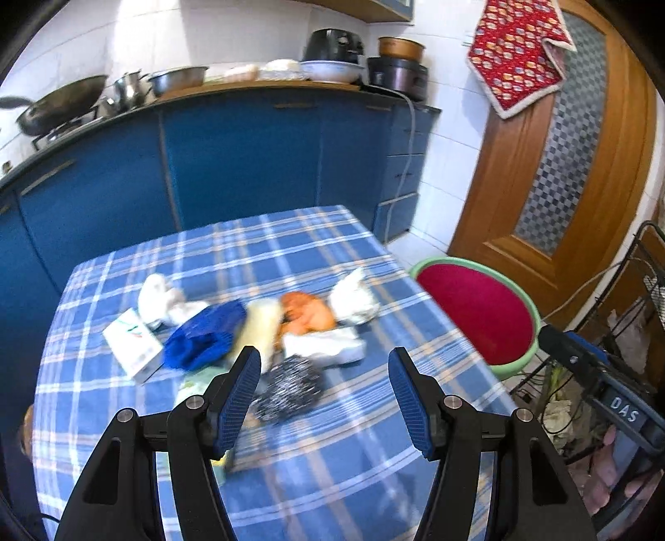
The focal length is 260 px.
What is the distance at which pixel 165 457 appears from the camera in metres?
0.153

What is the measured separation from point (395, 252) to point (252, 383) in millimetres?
1334

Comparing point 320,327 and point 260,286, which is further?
point 260,286

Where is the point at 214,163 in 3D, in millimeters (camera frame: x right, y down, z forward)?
(-273, -295, 533)

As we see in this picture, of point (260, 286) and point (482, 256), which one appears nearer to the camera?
point (260, 286)

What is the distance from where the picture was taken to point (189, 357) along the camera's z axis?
19.2 cm

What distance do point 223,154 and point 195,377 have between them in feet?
1.783

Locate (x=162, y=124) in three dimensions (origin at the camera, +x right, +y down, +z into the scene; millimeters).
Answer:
(-352, -342, 384)

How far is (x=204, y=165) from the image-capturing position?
1.694 feet

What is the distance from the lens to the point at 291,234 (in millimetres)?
407

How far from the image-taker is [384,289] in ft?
1.067

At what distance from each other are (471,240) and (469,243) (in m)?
0.019

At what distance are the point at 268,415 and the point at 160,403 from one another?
11.6 centimetres

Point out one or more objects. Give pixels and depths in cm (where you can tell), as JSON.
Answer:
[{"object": "steel scourer", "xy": [288, 389], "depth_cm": 18.4}, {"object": "blue cloth", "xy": [206, 339], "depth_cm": 20.0}, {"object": "wire rack", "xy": [648, 291]}, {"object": "small white carton", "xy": [131, 345], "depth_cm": 21.0}, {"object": "blue checked tablecloth", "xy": [290, 232], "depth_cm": 41.1}, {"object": "orange scrap", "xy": [307, 313], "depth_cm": 26.4}]

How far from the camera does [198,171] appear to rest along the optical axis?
0.515 meters

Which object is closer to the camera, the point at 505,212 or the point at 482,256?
the point at 505,212

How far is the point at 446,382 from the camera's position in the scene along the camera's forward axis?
0.228 m

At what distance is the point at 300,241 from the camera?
0.395m
